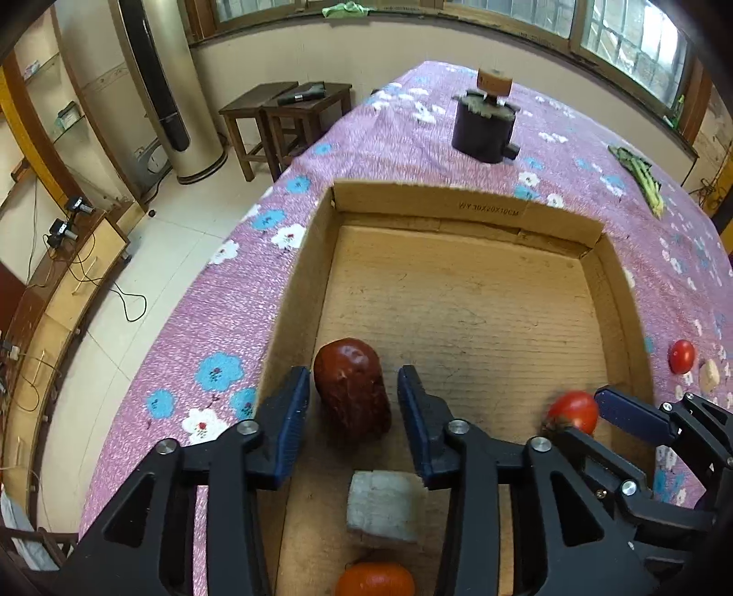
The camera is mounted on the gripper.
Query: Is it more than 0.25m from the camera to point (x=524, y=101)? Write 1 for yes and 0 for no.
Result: 1
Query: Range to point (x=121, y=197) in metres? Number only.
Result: 1.25
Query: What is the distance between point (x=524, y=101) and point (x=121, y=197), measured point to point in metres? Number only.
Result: 2.01
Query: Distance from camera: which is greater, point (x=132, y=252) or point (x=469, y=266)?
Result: point (x=132, y=252)
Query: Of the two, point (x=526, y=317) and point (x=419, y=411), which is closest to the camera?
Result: point (x=419, y=411)
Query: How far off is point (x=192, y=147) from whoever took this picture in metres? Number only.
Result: 1.31
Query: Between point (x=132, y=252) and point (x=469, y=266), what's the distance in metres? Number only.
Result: 1.71
